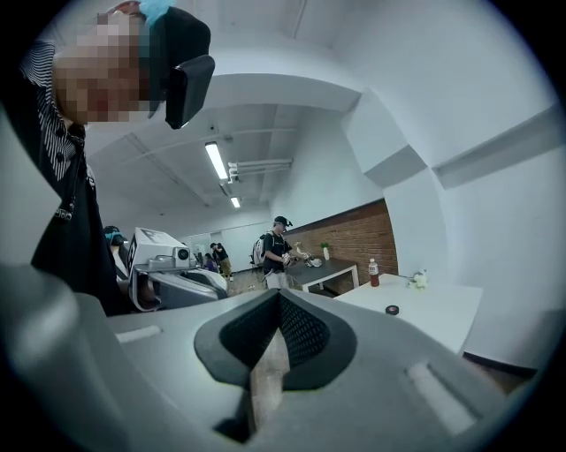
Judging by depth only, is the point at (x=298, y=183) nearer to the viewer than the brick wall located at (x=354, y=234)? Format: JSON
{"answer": false}

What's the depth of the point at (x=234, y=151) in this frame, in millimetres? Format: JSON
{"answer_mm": 2235}

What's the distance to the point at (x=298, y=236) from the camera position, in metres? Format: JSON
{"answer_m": 2.976}

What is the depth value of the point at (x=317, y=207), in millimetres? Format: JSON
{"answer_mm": 1786}

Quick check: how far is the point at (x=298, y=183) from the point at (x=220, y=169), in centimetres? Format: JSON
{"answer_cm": 137.4}

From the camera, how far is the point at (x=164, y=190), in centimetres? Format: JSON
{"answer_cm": 284.9}

